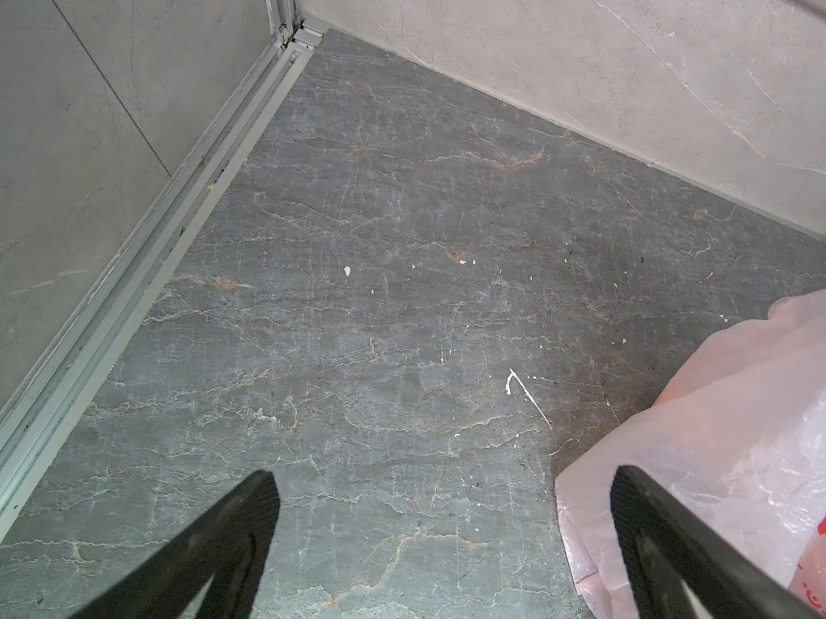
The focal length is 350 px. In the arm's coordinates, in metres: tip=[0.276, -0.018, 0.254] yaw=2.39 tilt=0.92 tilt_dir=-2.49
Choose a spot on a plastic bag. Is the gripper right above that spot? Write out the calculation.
Plastic bag: at (785, 422)
Going straight down, the gripper lands at: (383, 475)
Offset right in the picture ≈ 0.171 m
Offset up in the picture ≈ 0.023 m
Picture right, in the arm's axes = (cos(yaw), sin(yaw)) = (cos(2.39), sin(2.39)) = (-0.731, 0.683)
Picture up, in the arm's axes = (-sin(yaw), cos(yaw)) = (-0.683, -0.731)
Move = offset right * picture right + offset up * picture up = 0.171 * (-0.731, 0.683) + 0.023 * (-0.683, -0.731) = (-0.141, 0.100) m
New position = tip + move = (0.276, -0.018) + (-0.141, 0.100) = (0.135, 0.082) m
Distance to move = sqrt((-0.141)^2 + 0.100^2) = 0.173 m
Lined up (within 0.02 m)? 0.173 >= 0.02, so no
